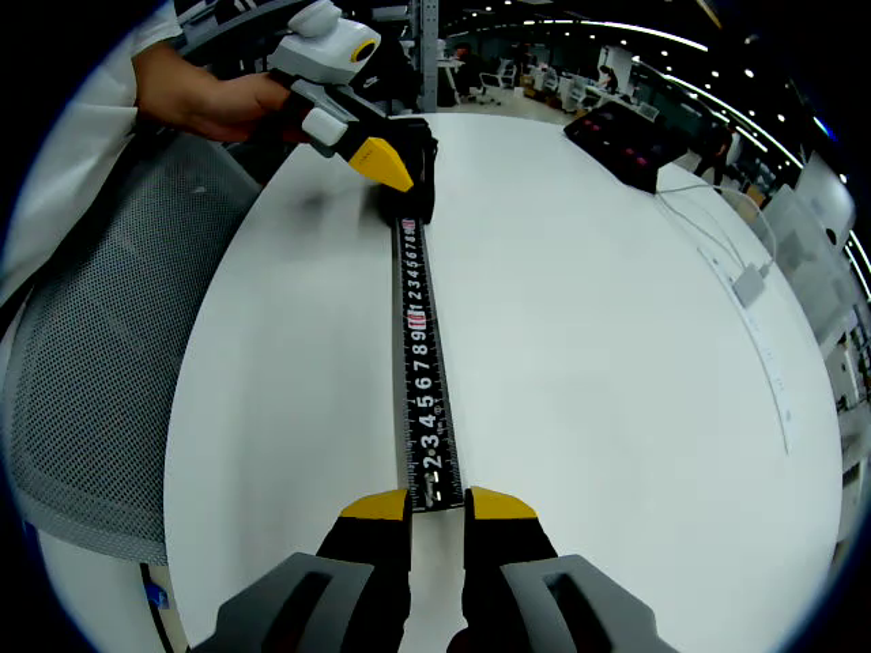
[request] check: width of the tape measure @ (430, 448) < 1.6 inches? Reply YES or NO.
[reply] YES
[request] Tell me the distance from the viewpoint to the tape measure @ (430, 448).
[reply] Looks like 4.8 inches.
